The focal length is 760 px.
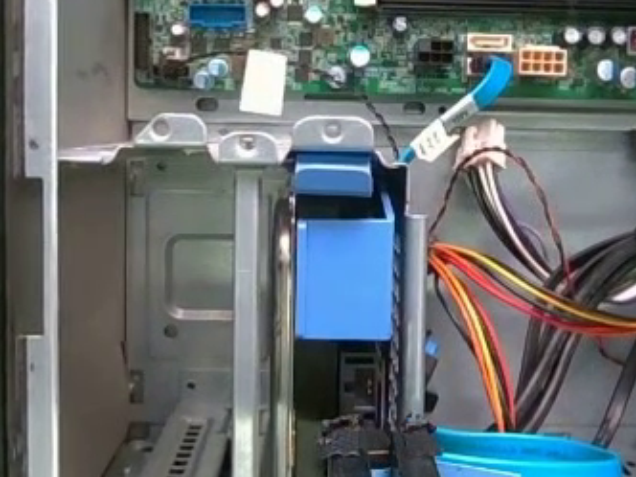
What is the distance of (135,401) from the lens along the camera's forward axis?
32.8cm

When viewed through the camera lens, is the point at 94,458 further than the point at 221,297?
No

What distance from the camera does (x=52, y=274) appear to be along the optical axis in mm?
157

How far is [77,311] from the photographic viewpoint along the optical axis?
0.252 meters

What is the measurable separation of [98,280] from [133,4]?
109 millimetres

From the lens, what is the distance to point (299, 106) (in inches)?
11.94

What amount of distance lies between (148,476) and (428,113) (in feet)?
0.571

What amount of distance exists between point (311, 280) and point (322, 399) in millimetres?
28

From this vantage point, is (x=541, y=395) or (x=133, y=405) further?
(x=133, y=405)

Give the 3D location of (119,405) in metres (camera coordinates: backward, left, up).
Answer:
(-0.305, 0.078, -0.065)

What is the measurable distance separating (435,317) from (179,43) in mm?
155

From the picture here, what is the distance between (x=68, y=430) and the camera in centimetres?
23.6

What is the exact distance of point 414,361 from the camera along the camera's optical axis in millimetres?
179

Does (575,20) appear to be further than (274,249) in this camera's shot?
Yes

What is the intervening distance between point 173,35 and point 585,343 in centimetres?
21.6

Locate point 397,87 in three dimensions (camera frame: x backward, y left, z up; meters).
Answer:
(-0.300, -0.032, 0.061)

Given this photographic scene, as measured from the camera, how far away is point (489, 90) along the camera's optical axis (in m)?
0.253

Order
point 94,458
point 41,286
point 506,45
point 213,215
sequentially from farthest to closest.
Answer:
point 213,215, point 506,45, point 94,458, point 41,286

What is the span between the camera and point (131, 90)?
30.4 cm

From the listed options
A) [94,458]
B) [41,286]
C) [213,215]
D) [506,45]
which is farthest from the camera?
[213,215]

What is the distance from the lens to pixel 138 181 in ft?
1.044

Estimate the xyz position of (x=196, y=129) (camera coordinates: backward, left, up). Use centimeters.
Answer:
(-15.9, 2.6, 2.3)

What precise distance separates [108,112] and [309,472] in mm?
163
